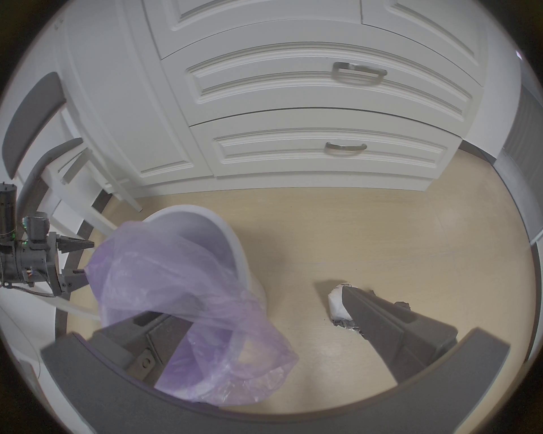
range to the spot at pixel column 189, row 91 = 0.237 meters
the spot at pixel column 358, row 165 camera range = 0.373 meters
the spot at pixel column 246, row 230 z-depth = 0.430 meters
the spot at pixel column 282, row 148 → the spot at pixel column 243, row 181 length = 0.189 meters
